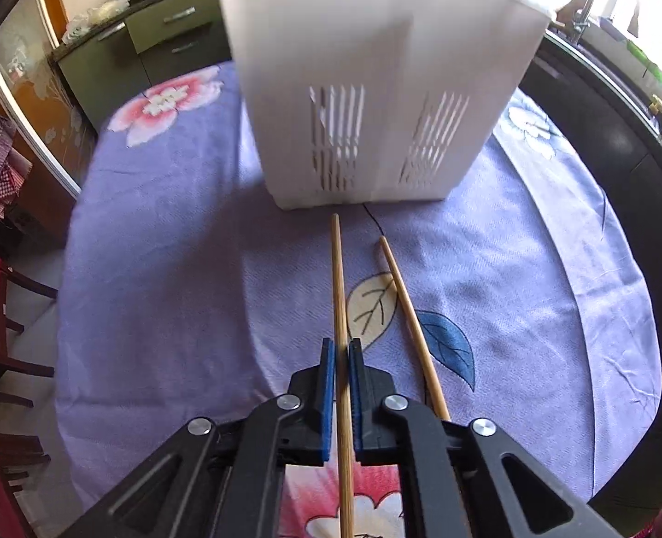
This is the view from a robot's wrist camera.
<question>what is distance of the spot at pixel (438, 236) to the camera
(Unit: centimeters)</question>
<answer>18.6</answer>
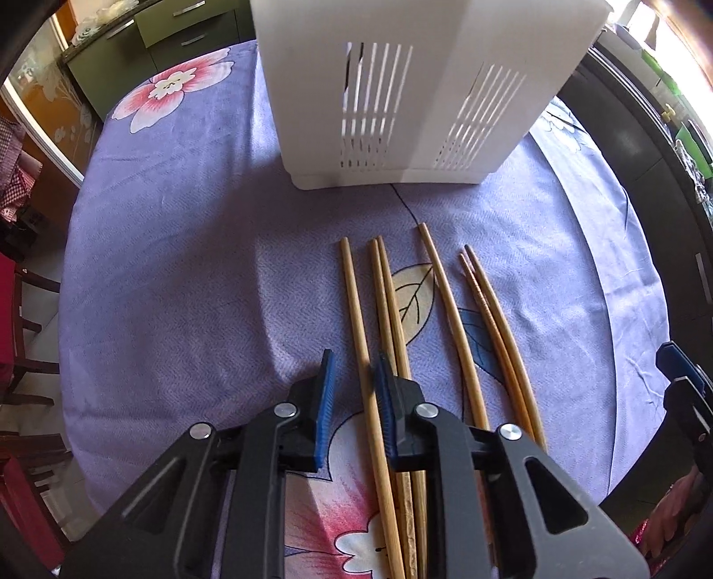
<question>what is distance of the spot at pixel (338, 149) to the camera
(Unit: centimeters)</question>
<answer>12.3</answer>
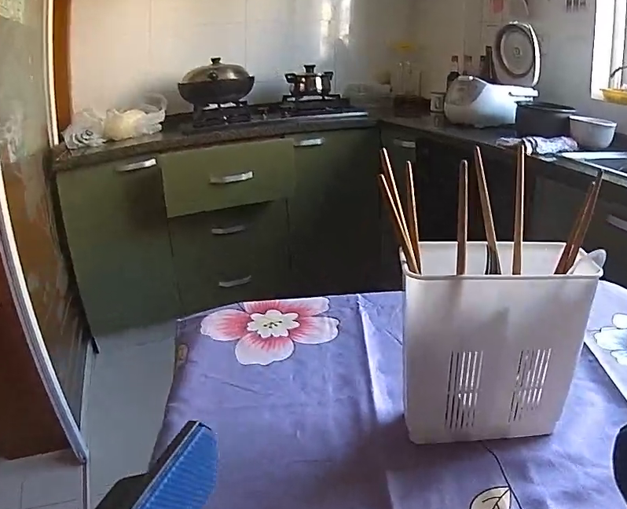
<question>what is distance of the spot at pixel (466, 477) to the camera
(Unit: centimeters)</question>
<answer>33.1</answer>
